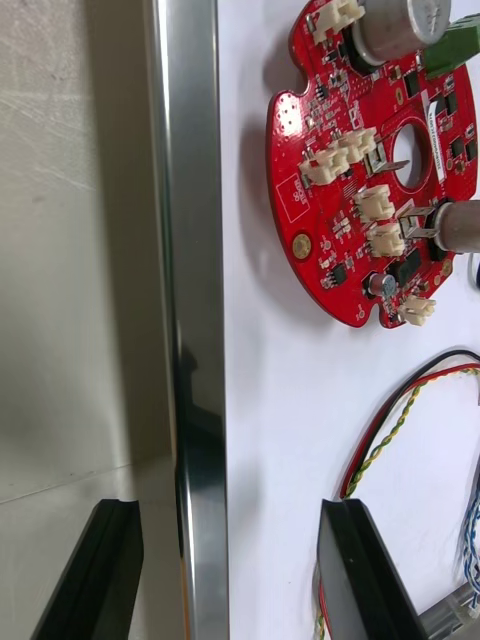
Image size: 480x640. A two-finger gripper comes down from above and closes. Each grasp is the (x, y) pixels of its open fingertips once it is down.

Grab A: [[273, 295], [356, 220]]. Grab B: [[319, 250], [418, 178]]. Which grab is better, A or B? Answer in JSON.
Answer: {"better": "B", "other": "misses"}

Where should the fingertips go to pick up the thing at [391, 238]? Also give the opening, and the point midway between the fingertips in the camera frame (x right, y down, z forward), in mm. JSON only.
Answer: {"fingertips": [[331, 258], [413, 188]], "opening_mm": 39, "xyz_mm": [42, -29, 116]}

